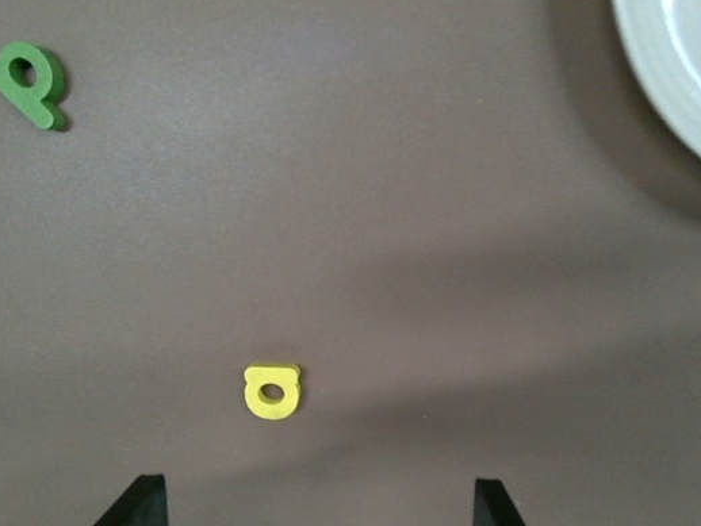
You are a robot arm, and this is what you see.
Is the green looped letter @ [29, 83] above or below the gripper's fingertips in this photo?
above
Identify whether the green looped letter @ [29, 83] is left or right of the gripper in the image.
left
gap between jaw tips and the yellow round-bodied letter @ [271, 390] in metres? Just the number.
0.085
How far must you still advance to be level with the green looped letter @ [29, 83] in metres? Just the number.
0.074
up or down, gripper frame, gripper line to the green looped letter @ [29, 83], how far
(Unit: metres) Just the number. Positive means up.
0.144
